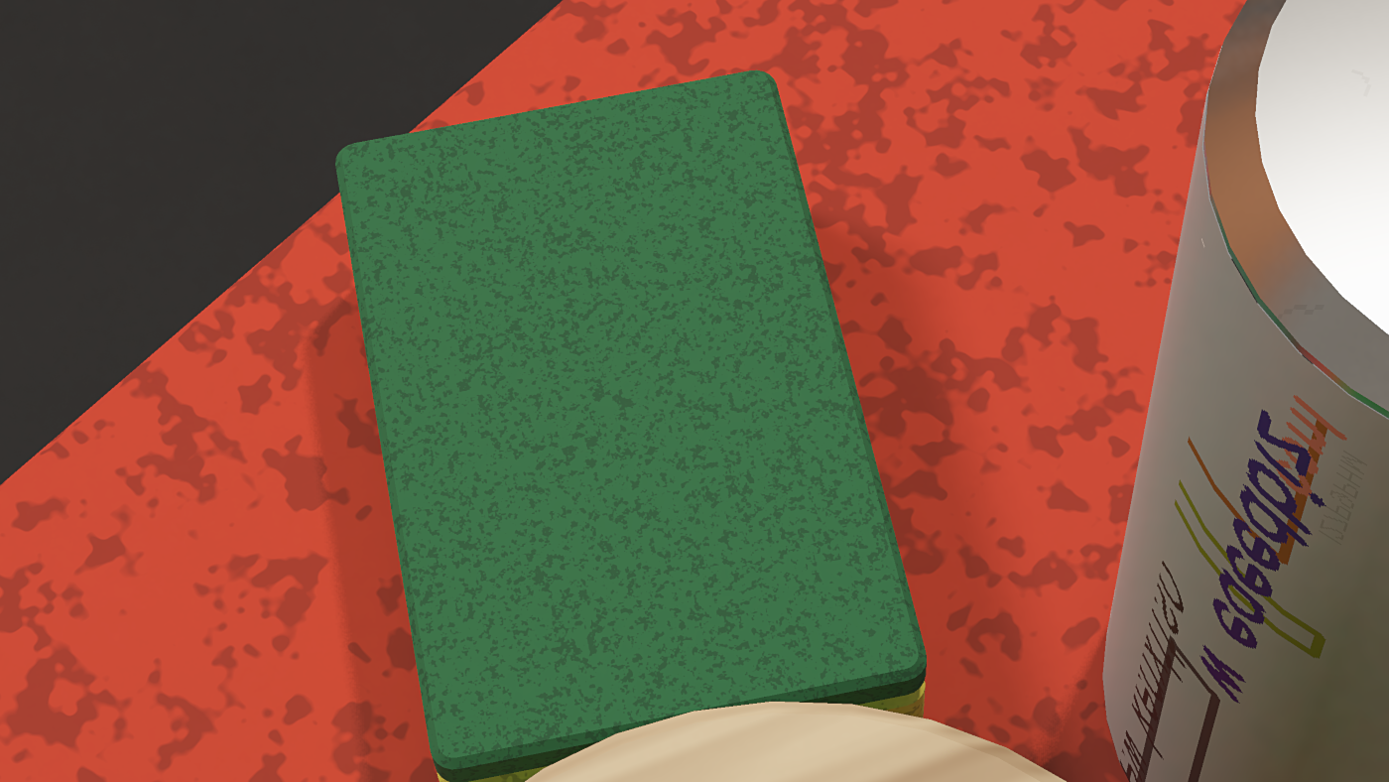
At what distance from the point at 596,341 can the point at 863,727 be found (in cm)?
11.4

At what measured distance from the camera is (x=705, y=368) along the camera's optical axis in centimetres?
35.2

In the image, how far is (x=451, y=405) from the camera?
351 mm

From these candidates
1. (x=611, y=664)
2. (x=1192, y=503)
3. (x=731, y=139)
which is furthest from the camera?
(x=731, y=139)

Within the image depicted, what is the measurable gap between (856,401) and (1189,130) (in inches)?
3.21

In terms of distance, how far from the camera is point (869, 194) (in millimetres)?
400

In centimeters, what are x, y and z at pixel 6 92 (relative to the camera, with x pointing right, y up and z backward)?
(-33.8, 14.7, -142.2)

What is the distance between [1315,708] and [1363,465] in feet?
0.155

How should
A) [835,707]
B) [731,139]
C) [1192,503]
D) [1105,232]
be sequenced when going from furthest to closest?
[1105,232] → [731,139] → [1192,503] → [835,707]

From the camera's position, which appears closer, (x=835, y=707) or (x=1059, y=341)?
(x=835, y=707)

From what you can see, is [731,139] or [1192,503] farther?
[731,139]

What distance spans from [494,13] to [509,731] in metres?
1.131

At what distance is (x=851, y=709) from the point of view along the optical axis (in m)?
0.252

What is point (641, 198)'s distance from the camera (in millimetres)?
366

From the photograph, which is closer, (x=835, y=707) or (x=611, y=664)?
(x=835, y=707)

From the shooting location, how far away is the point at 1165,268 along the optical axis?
392 millimetres

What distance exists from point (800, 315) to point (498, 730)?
0.065 meters

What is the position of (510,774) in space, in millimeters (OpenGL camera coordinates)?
(-21, -44, -334)

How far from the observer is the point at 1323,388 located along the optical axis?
0.815ft

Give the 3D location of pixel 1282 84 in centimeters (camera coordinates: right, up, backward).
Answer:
(5.2, 2.7, -25.6)

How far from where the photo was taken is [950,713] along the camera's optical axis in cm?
36.0

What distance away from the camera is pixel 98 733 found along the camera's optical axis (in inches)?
14.29

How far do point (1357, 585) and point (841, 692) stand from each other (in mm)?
79
